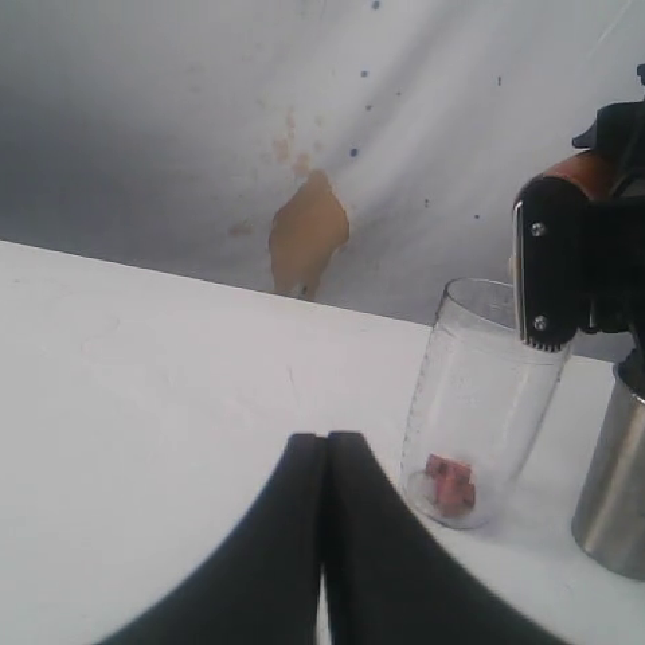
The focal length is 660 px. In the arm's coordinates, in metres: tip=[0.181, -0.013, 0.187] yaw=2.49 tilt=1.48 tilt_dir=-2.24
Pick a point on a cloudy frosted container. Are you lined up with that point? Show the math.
Cloudy frosted container: pixel (485, 386)
Going straight down, the gripper lands: below the picture
Error right in the picture ≈ 0.127 m
Error up in the picture ≈ 0.235 m
Picture right, in the arm's axes = (cos(yaw), sin(yaw)) = (cos(2.49), sin(2.49)) = (-0.795, 0.606)
Picture up, in the arm's axes = (-sin(yaw), cos(yaw)) = (-0.606, -0.795)
Move = error right × picture right + error up × picture up = 0.127 × (-0.795, 0.606) + 0.235 × (-0.606, -0.795) = (-0.243, -0.110) m
Target = tip + move = (0.181, -0.013) + (-0.243, -0.110) = (-0.062, -0.123) m
Length of the move = √((-0.243)² + (-0.110)²) = 0.267 m
Lined up (within 0.02 m)? 0.267 ≥ 0.02, so no
